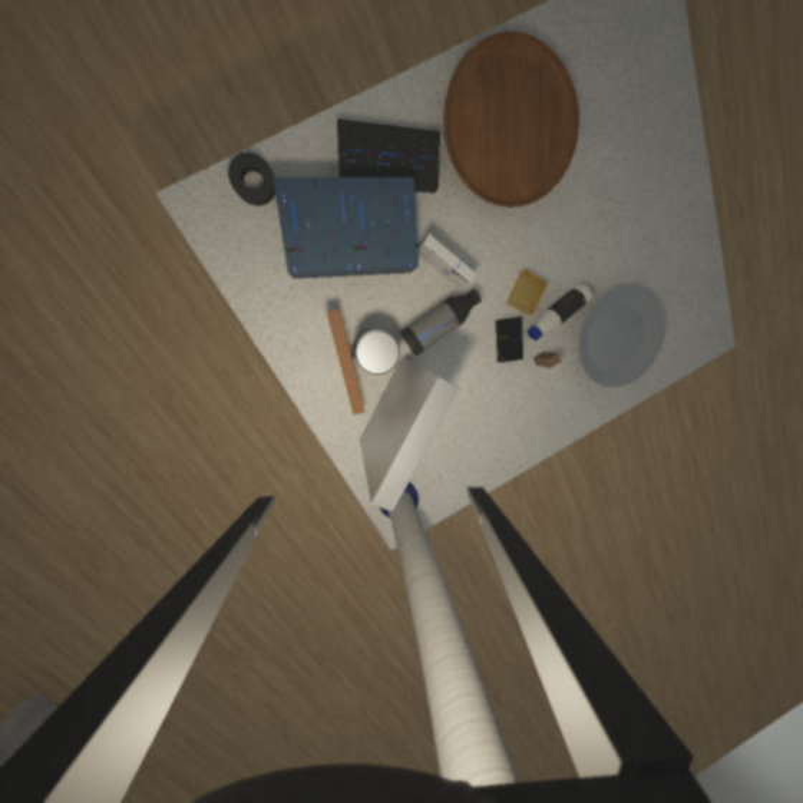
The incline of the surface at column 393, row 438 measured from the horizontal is 90 degrees.
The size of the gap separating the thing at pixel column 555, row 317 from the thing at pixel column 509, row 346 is 0.010 m.
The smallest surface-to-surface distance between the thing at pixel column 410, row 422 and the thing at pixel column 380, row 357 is 0.024 m.
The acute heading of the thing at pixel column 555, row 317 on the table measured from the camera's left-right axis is 38 degrees.
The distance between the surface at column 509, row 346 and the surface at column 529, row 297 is 0.109 m.
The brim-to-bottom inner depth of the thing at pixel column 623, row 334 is 0.015 m.
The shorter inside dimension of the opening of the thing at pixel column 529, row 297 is 0.055 m.
